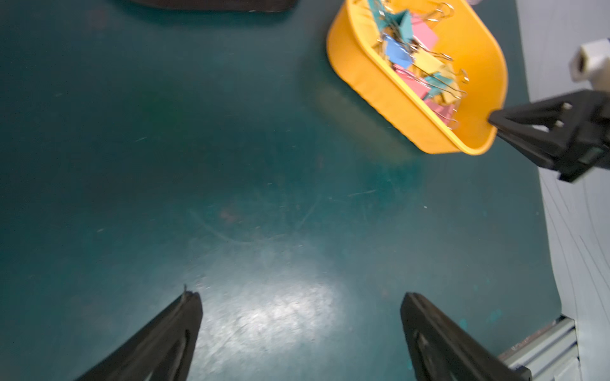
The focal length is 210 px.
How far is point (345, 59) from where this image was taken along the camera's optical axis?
233mm

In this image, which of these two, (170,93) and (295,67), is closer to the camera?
(170,93)

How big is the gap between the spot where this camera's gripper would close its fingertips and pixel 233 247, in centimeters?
12.4

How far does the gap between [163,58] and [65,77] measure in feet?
0.23

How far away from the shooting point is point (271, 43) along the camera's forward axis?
228 millimetres

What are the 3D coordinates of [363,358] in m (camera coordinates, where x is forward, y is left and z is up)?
(0.246, -0.070, -0.187)

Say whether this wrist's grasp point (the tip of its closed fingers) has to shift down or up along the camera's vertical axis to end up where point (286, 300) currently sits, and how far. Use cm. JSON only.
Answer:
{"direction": "down", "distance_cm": 5.9}

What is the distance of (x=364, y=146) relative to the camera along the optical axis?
0.868ft

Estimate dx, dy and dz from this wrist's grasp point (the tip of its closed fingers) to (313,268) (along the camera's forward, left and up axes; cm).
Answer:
(13.3, -1.1, -3.3)

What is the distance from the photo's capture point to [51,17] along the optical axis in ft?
0.54

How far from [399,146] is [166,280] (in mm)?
295

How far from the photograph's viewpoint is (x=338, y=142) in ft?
0.82

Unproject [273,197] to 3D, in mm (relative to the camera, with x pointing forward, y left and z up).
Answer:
(218, 29, -12)

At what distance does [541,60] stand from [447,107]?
339mm

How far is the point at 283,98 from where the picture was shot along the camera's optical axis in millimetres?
230

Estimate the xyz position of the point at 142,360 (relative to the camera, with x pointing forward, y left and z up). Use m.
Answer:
(0.063, 0.048, -0.049)

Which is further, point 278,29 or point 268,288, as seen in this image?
point 278,29

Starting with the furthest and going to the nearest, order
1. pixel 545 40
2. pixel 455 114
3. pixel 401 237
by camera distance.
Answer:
pixel 545 40 > pixel 455 114 > pixel 401 237

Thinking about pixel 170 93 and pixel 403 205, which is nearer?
pixel 170 93

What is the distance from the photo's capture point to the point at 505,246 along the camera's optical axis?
36.5 cm

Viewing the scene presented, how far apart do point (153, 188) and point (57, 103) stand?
8.8cm

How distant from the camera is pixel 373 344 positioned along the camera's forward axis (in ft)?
0.83

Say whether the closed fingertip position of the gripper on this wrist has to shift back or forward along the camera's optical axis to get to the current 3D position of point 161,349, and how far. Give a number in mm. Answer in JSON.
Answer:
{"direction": "back", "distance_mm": 24}

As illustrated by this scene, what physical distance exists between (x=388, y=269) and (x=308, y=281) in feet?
0.36

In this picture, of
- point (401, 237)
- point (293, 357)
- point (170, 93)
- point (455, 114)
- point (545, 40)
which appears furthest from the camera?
point (545, 40)

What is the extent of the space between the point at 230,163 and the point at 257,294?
0.12 metres

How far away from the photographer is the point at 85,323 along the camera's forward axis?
159 mm
